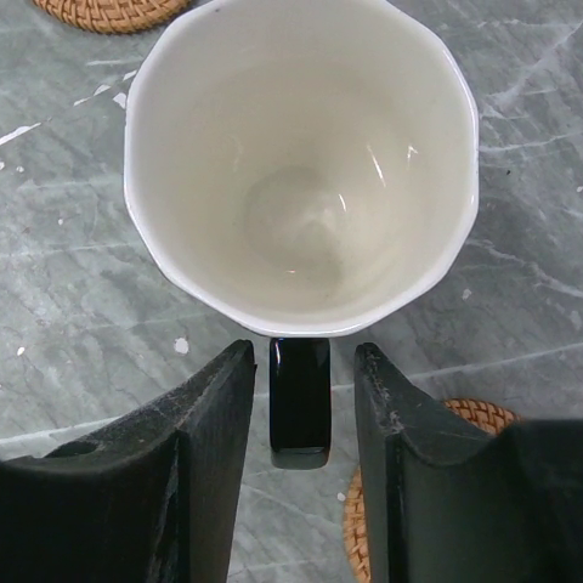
Query: How much left-right adjustment before the fingers are lined up with the cup @ column 301, row 122? No need to be exact.
Result: Left: 1 mm.
